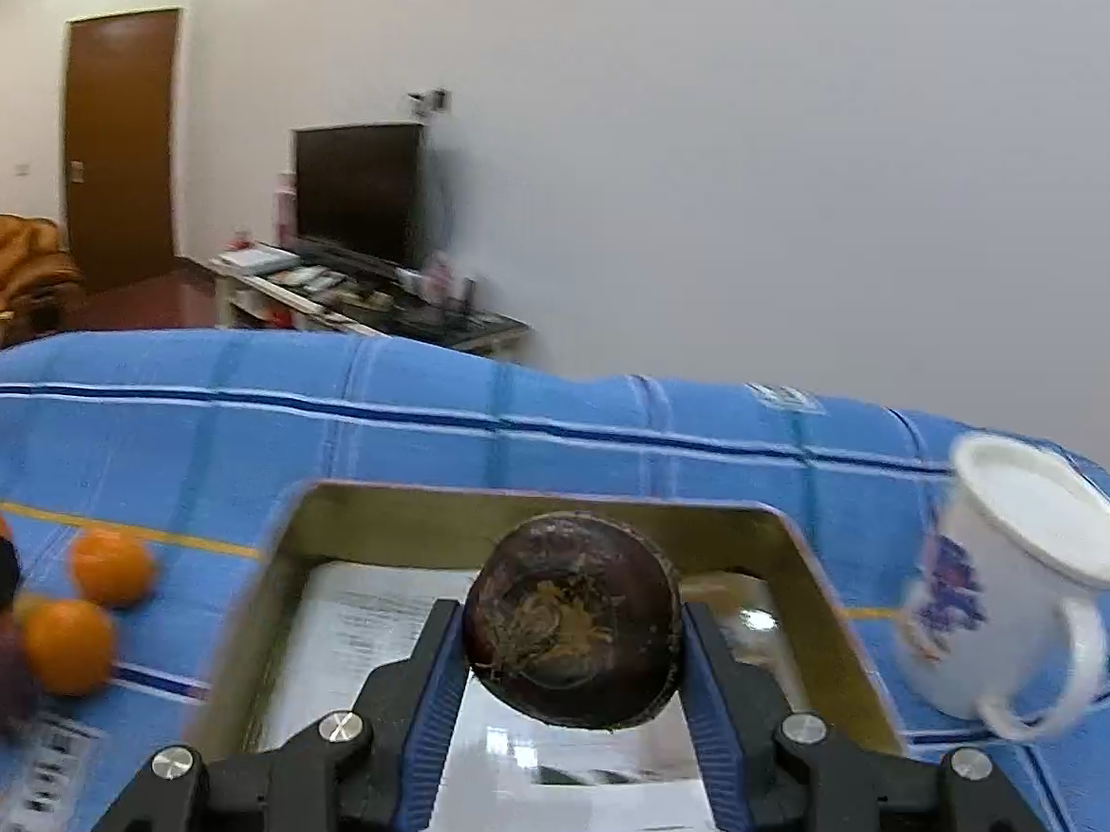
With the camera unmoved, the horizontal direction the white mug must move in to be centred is left.
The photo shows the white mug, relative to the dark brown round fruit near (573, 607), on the right.
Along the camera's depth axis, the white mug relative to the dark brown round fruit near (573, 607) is farther.
